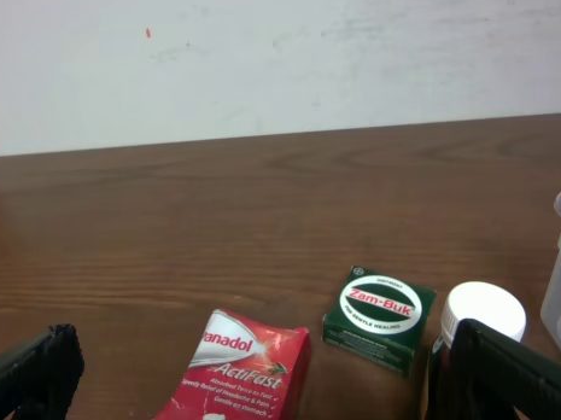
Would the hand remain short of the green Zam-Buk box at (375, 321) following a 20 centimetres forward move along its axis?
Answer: No
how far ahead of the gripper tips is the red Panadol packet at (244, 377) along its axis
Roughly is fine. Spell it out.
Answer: Nine centimetres
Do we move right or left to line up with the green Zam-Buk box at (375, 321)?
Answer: Right
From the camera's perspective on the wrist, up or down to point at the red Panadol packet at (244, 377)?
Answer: Down
